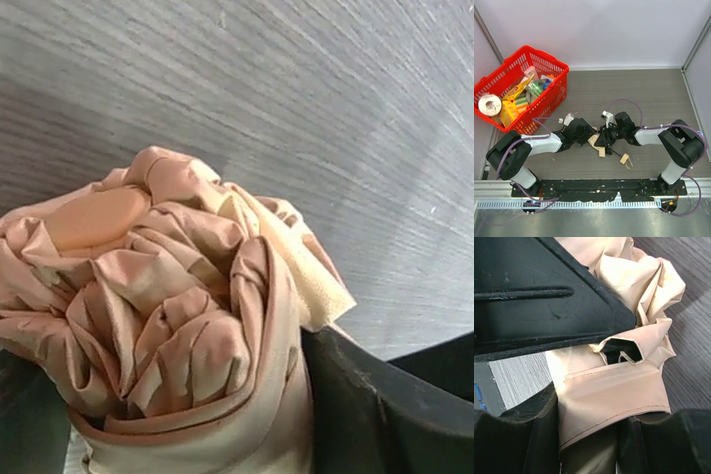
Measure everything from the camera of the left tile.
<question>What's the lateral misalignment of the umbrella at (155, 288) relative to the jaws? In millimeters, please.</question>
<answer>That's 5 mm to the left.</answer>
